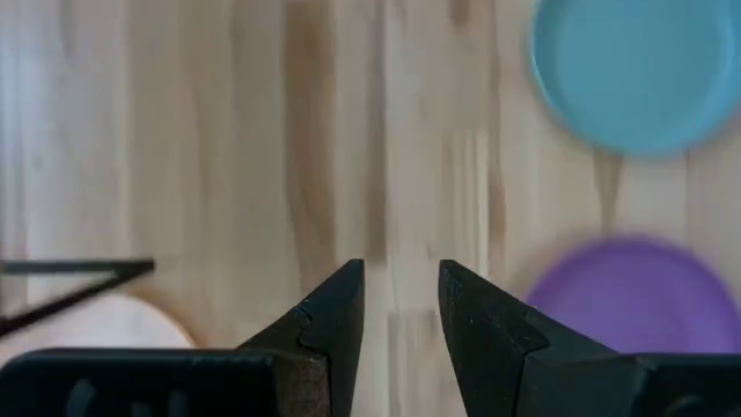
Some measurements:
How far away is the pale pink plate at 98,324 from the hand's fingertips? [centimeters] Return JSON.
=> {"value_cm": 33.5}
What's the sideways correction so the jaws line up with the purple plate at 637,294? [centimeters] Return JSON. Positive means left.
=> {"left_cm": -22.6}
need the TCP aimed at the purple plate at 637,294, camera frame up or down? Return JSON.
=> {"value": "down"}
Check whether the thin black shelf leg at 79,298 lies right of the TCP. Return JSON.
=> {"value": false}
How far must I push the gripper forward so the fingertips line up with the thin black shelf leg at 79,298? [centimeters] Return JSON.
=> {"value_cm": 17.7}
Does the teal plate at 637,70 lie left or right of the jaws? Return JSON.
=> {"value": "right"}
